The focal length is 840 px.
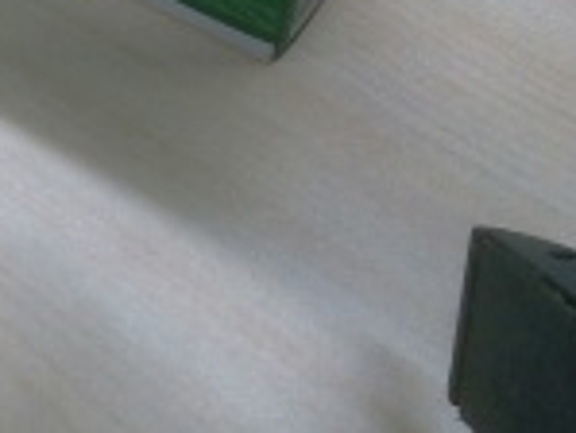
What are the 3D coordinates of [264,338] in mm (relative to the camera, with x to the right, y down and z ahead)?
(-4, 18, 127)

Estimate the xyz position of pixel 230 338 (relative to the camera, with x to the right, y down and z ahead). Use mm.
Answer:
(-9, 18, 126)

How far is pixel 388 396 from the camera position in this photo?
0.414ft

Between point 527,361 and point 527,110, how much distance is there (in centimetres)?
6.9

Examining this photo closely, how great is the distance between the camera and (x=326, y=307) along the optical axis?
0.427 ft

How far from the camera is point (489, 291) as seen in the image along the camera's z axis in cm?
9.7

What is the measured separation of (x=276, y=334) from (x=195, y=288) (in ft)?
0.046

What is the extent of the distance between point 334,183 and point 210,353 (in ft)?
0.113

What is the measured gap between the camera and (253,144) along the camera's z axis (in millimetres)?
139

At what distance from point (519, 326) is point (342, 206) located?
5.0 centimetres

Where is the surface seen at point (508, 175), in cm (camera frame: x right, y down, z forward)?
(3.4, -0.6, 14.4)

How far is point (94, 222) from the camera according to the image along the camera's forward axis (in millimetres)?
130

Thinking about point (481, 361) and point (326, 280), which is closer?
point (481, 361)

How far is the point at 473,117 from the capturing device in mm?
147

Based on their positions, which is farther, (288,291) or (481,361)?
(288,291)

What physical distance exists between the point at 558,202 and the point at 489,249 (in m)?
0.051

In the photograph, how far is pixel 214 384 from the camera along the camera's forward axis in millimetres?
123

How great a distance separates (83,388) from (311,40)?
2.81 inches

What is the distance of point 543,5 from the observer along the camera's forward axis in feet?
0.517

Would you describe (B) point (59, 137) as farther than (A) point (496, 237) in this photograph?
Yes

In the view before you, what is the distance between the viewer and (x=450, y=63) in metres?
0.151
